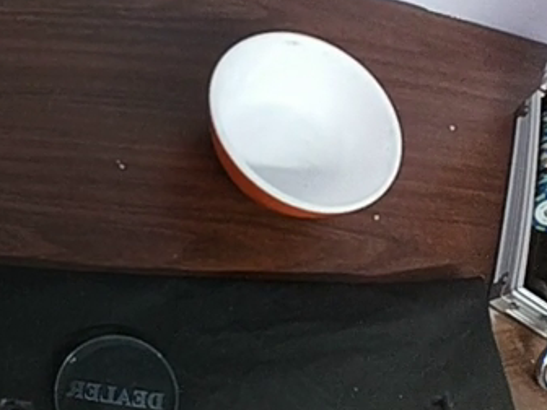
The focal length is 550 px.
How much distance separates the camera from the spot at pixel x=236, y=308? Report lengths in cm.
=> 29.0cm from the camera.
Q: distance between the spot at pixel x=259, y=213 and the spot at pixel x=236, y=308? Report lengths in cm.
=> Best guess: 6.3cm.
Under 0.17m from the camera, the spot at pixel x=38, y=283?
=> no
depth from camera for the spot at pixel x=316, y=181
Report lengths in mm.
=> The camera is 326mm from the spot at pixel x=316, y=181.
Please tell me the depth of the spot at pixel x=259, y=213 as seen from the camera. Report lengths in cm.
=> Depth: 32.7cm.
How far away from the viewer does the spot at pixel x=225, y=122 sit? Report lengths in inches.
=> Estimated at 12.2in.
